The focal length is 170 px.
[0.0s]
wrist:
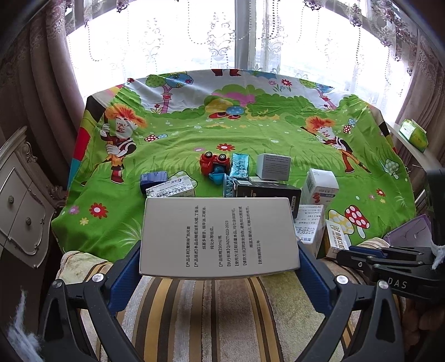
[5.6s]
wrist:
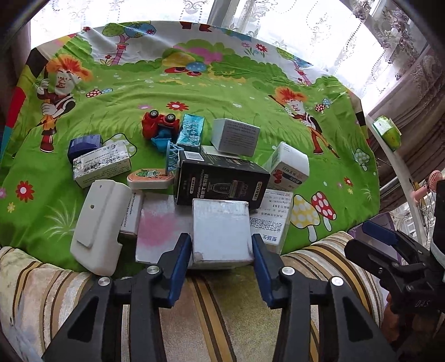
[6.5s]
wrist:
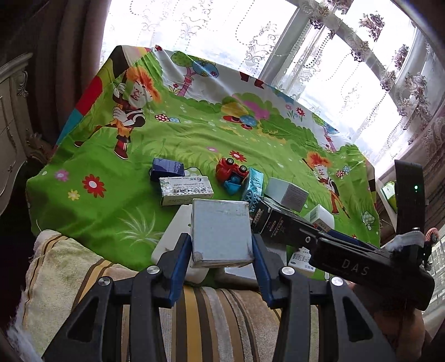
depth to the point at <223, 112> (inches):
18.6
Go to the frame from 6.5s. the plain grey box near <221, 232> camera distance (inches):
4.3
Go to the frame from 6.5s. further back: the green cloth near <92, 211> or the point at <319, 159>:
point at <319, 159>
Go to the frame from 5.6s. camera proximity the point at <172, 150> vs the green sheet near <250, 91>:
point at <172, 150>
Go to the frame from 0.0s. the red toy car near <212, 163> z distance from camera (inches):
11.6
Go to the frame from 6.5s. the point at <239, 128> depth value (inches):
18.3
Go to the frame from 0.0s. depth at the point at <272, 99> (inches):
20.0
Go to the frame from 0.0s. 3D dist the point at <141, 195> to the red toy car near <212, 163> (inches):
5.4
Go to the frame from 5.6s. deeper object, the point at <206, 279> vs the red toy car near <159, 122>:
red toy car near <159, 122>
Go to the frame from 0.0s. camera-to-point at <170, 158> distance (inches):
13.7
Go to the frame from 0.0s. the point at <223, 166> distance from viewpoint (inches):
11.6
